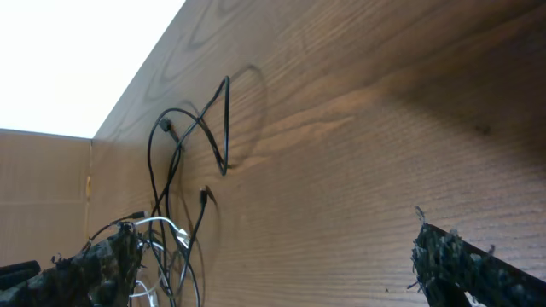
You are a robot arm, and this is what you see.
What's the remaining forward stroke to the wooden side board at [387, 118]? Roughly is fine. 0.13m
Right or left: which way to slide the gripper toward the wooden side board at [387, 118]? right
